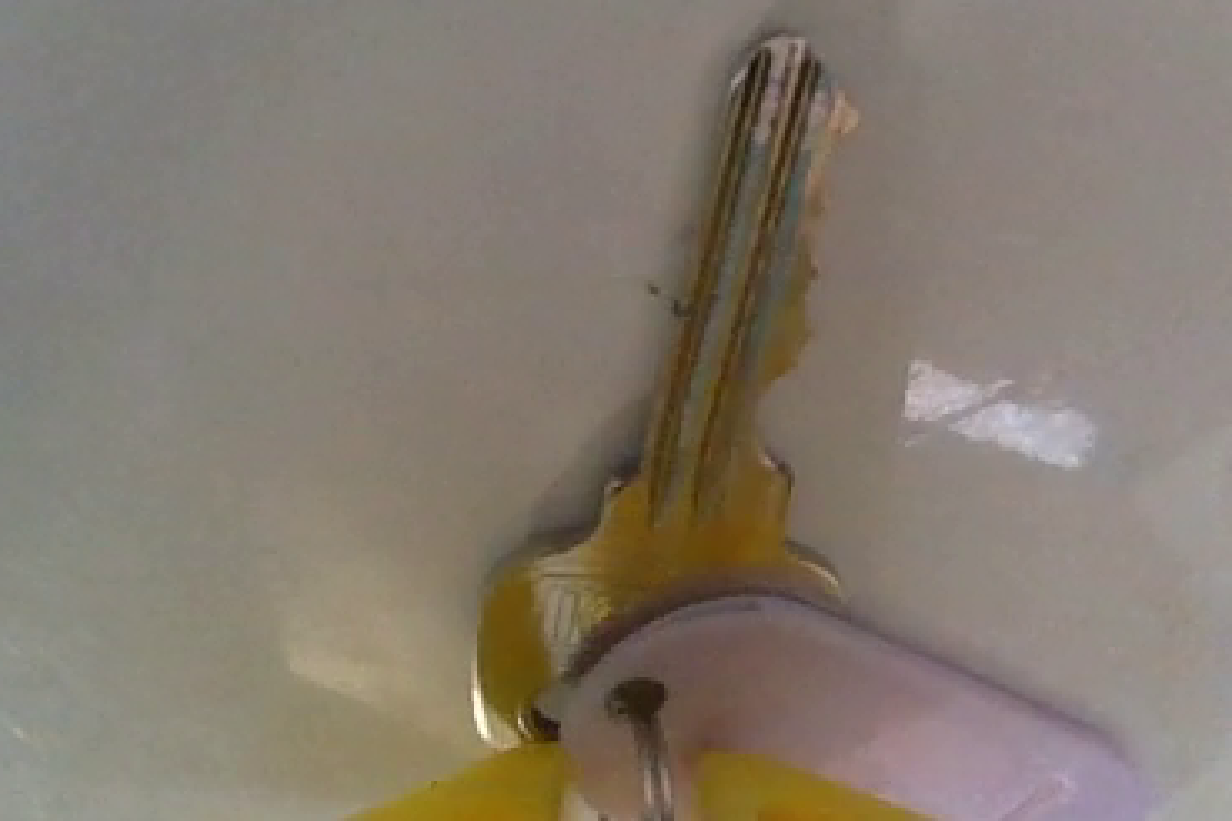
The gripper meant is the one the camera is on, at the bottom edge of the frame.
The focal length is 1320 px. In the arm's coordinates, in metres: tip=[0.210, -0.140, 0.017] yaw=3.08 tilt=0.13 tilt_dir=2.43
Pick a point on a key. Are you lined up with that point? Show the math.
Key: at (696, 518)
Where the gripper would land: (634, 813)
Offset right in the image: about 0.004 m
Offset up in the image: about 0.025 m
Image right, in the arm's axes = (cos(yaw), sin(yaw)) = (cos(3.08), sin(3.08)) = (-0.998, 0.062)
Image up, in the arm's axes = (-sin(yaw), cos(yaw)) = (-0.062, -0.998)
Move = offset right * image right + offset up * image up = 0.004 * (-0.998, 0.062) + 0.025 * (-0.062, -0.998) = (-0.006, -0.025) m
Goal = tip + move = (0.210, -0.140) + (-0.006, -0.025) = (0.204, -0.165) m
Distance to move = sqrt((-0.006)^2 + (-0.025)^2) = 0.026 m
Lined up (within 0.02 m)? 0.026 >= 0.02, so no
